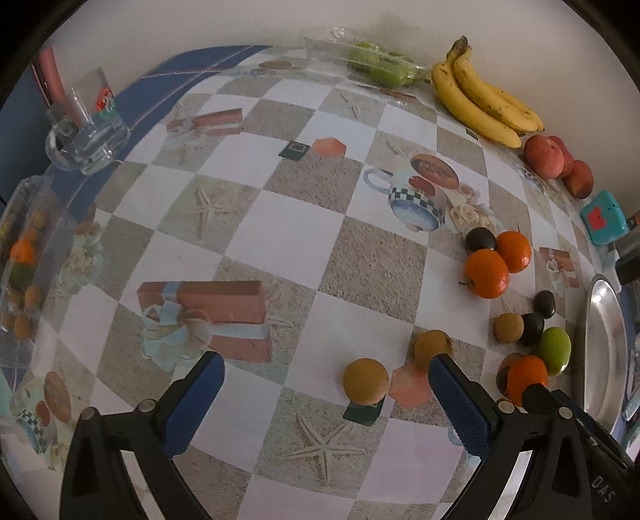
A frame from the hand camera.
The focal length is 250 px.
Tell me the distance between the surface at (360, 484) and the surface at (462, 187). Give it in centimeters. -> About 26.0 centimetres
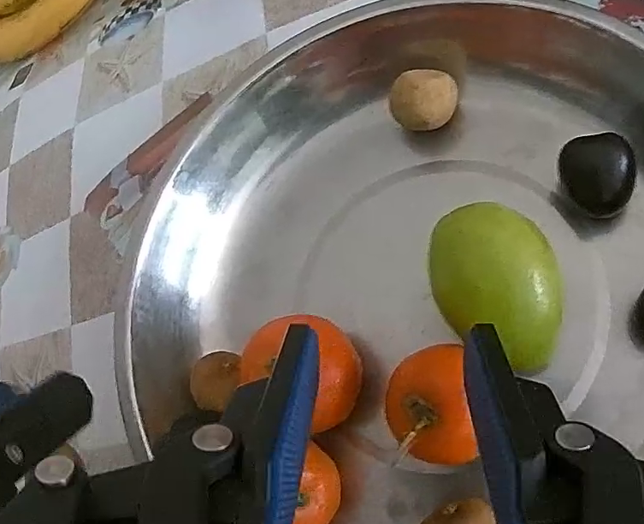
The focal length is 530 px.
Tell me the distance between the surface at (327, 282) and the surface at (564, 401). Give it in centimeters. -> About 9.5 centimetres
